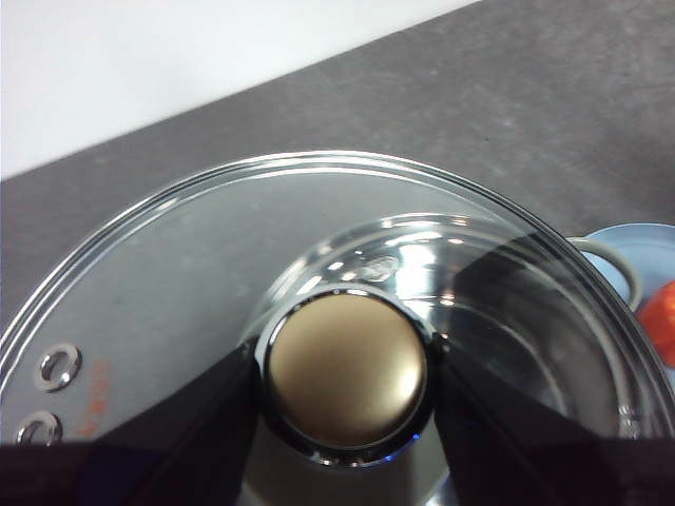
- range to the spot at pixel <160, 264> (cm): 17.4
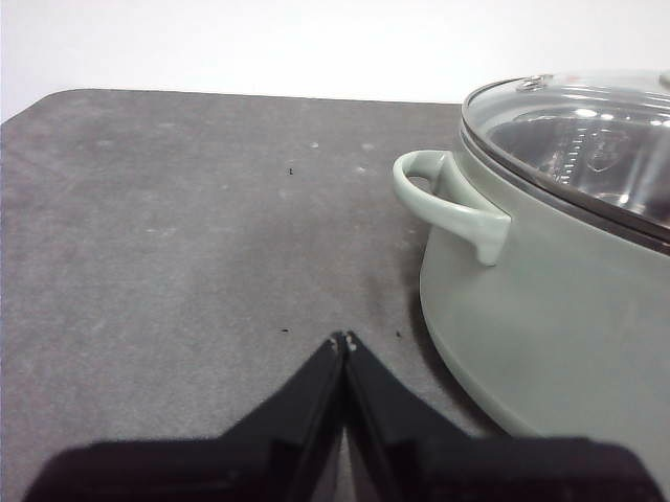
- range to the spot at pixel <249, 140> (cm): 57.5
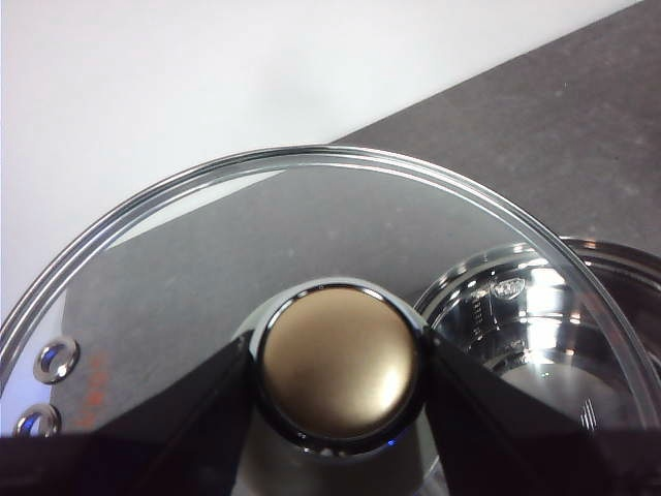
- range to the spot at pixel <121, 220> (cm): 18.7
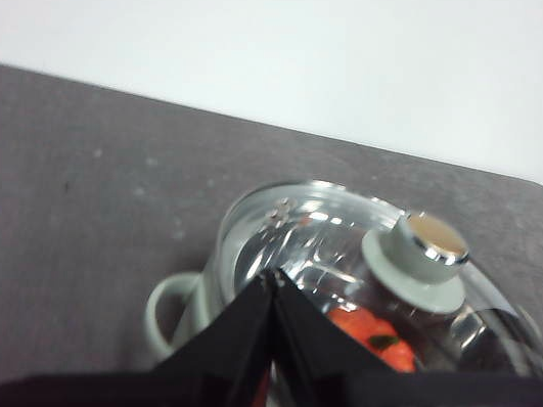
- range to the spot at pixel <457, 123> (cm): 95.8
